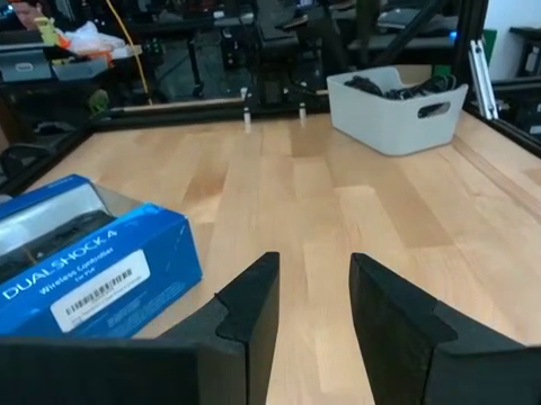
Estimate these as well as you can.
Lining my fingers up with the box near (x=91, y=288) takes a sideways move of 13.6 centimeters left.
Viewed through the wrist-mounted camera, the box near (x=91, y=288) is displaced vertically from the gripper's boresight by 7.8 centimeters down.
The axial distance from the jaws to the box near (x=91, y=288) is 11.0 centimeters.
